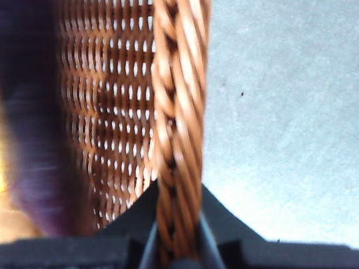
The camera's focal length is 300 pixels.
Not the pixel distance, the real one: how far is point x=85, y=17 from point x=137, y=140, in mm? Answer in a sentence. -> Measured point to point, point x=85, y=17 and point x=137, y=140 are 89 mm apart.
Which sits in front relative to the camera, point x=189, y=200 or point x=328, y=52? Answer in a sentence. -> Between point x=328, y=52 and point x=189, y=200, the nearer to the camera turns out to be point x=189, y=200.
For this image, is point x=345, y=199 less than 460 mm away from the camera? -> yes
Farther one, point x=85, y=17 or point x=306, y=172? Answer in a sentence. -> Of point x=85, y=17 and point x=306, y=172, the one sitting further away is point x=306, y=172.
What depth would a depth sensor at the camera report for point x=175, y=215, in mm? Tell me briefly. -> The image puts point x=175, y=215 at a depth of 92 mm.
